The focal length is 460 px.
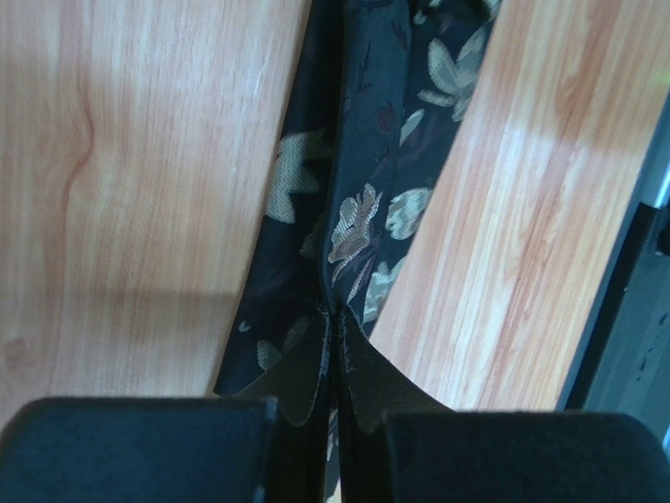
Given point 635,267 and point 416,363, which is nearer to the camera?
point 416,363

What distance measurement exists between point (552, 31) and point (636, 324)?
0.625 feet

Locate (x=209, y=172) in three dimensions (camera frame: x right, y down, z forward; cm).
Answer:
(-3.6, -2.3, 13.2)

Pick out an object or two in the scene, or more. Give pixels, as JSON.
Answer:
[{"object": "tie", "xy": [362, 214]}]

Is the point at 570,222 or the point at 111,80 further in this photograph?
the point at 570,222

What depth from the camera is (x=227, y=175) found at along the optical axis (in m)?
0.14

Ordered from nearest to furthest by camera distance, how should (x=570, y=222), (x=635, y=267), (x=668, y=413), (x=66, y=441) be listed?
(x=66, y=441) → (x=570, y=222) → (x=635, y=267) → (x=668, y=413)

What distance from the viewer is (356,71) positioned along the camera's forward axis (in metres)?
0.13

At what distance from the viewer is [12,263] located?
11.6cm

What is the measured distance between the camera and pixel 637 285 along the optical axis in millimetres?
262

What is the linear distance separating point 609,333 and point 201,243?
0.803 feet

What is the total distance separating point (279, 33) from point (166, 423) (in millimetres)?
123

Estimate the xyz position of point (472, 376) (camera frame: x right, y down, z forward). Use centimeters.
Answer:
(6.6, 6.0, 21.7)

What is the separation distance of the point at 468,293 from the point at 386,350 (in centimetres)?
4.5

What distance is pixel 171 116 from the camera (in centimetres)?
12.3

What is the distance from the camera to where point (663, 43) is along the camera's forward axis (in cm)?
21.3

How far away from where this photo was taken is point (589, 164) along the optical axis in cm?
21.2

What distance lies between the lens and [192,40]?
4.75 inches
